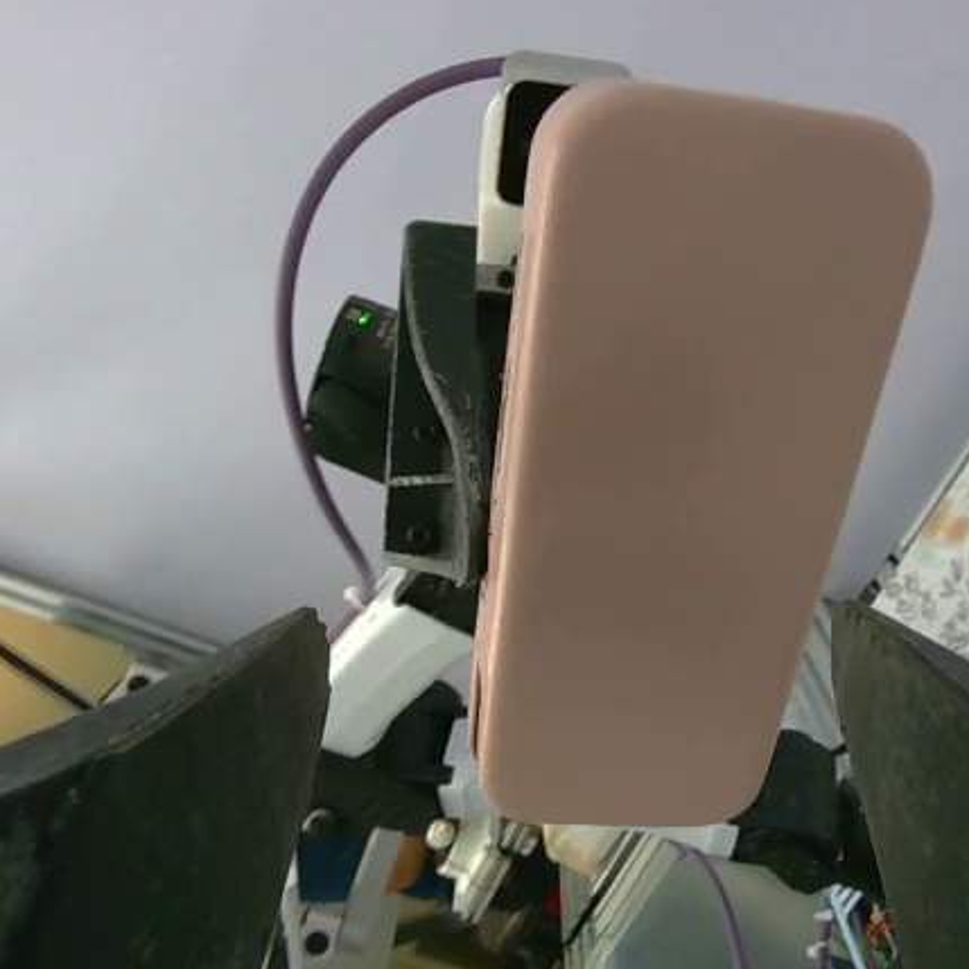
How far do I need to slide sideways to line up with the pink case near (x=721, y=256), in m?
For the pink case near (x=721, y=256): 0.024 m to the right.

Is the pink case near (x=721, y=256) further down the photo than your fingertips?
No.

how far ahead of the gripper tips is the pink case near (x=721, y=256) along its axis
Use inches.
The pink case near (x=721, y=256): 1.7 in.

